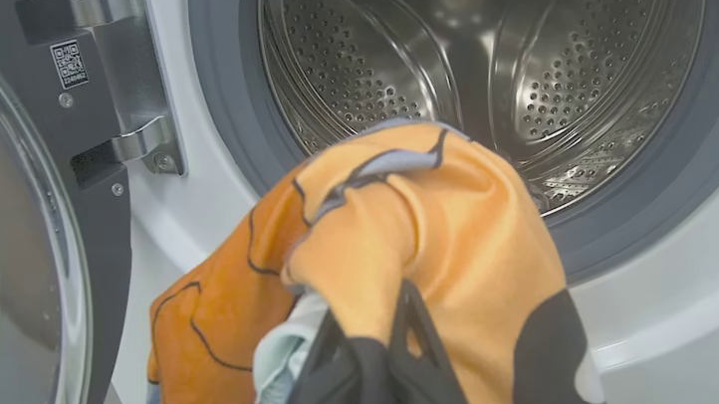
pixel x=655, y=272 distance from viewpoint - 32.3 cm
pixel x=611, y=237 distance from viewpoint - 31.3 cm
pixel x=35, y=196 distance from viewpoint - 15.8 cm
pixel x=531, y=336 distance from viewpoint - 10.2 cm
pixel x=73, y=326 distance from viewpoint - 17.3 cm
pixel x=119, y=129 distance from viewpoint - 28.3 cm
